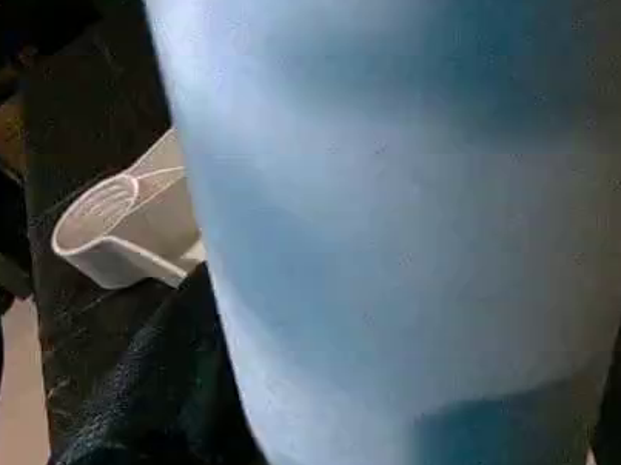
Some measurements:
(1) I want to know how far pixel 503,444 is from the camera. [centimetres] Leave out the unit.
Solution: 6.4
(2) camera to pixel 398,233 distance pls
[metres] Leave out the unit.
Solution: 0.053
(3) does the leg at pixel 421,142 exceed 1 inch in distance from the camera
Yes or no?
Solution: Yes
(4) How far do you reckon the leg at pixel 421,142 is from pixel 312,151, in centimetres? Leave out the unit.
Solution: 0.9
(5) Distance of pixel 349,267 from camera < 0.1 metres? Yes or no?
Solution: Yes
